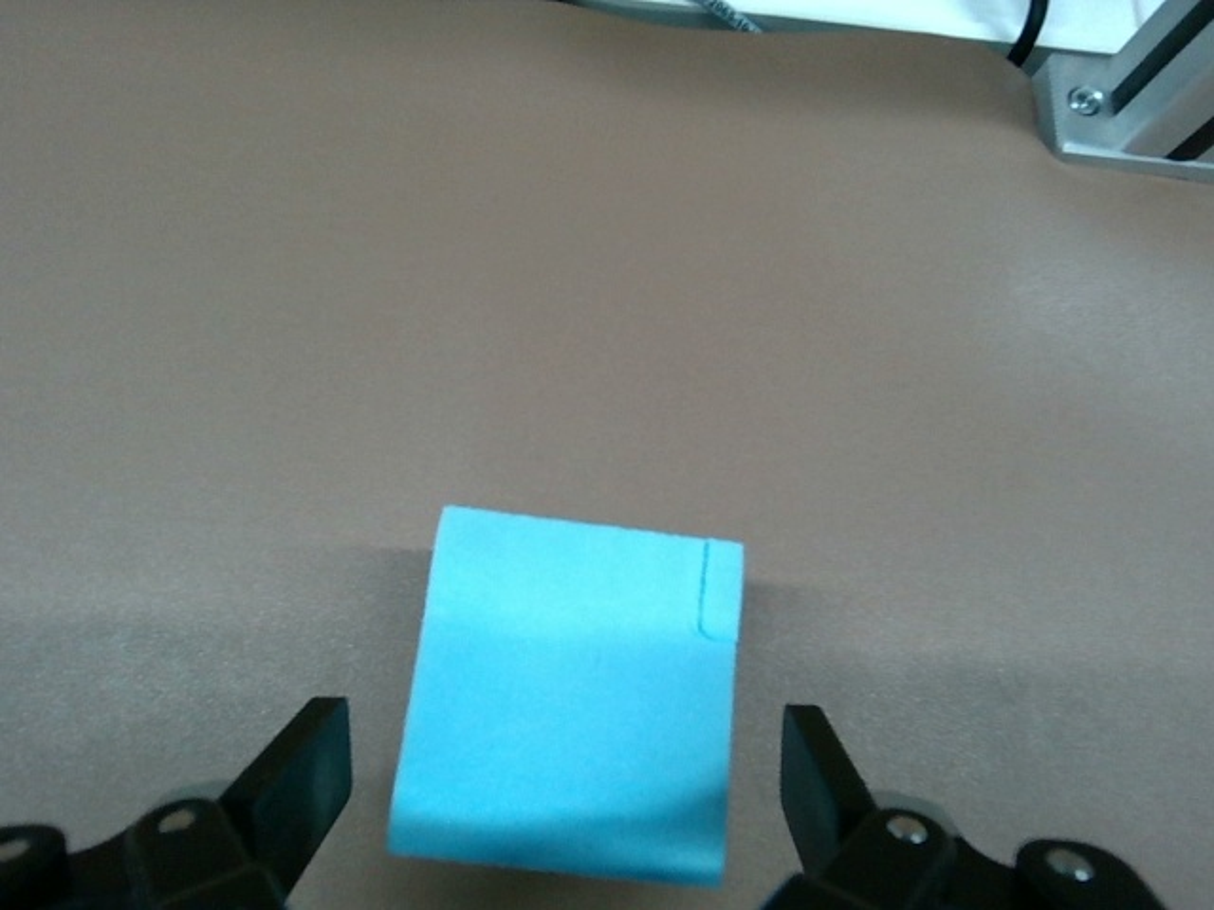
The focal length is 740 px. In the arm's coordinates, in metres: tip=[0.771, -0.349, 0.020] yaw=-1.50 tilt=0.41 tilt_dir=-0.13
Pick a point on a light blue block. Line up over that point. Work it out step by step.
Light blue block: pixel (566, 747)
Going straight down, the gripper lands at: (566, 740)
Gap right in the picture ≈ -0.001 m
Gap up in the picture ≈ 0.000 m
Picture right, in the arm's axes = (cos(yaw), sin(yaw)) = (cos(-1.50), sin(-1.50)) = (0.071, -0.997)
Picture up, in the arm's axes = (-sin(yaw), cos(yaw)) = (0.997, 0.071)
Move = gap right · picture right + gap up · picture up = -0.001 · (0.071, -0.997) + 0.000 · (0.997, 0.071) = (0.000, 0.001) m
New position = tip + move = (0.771, -0.349) + (0.000, 0.001) = (0.771, -0.348) m
Length of the move = √(0.000² + 0.001²) = 0.001 m
Lined up before the move (within 0.02 m)? 0.001 < 0.02, so yes
